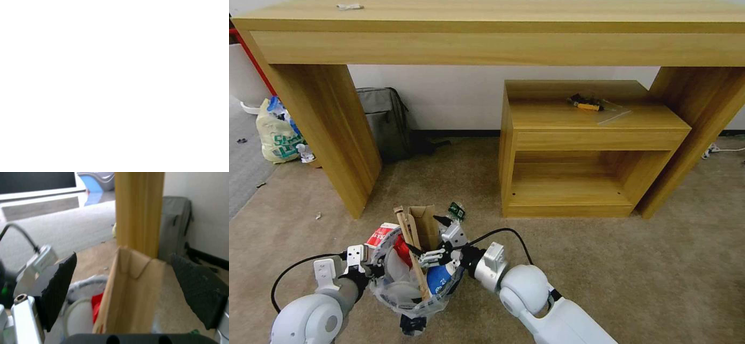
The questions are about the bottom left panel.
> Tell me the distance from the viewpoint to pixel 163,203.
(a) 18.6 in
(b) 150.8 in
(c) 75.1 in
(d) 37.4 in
(d)
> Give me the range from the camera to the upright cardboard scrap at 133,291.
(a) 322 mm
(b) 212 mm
(b)
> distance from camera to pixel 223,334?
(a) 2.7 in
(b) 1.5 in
(a)
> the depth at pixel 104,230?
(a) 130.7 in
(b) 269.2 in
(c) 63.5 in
(c)
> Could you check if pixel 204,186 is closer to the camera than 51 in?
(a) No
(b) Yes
(b)
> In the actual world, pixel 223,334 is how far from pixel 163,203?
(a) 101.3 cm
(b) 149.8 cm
(a)
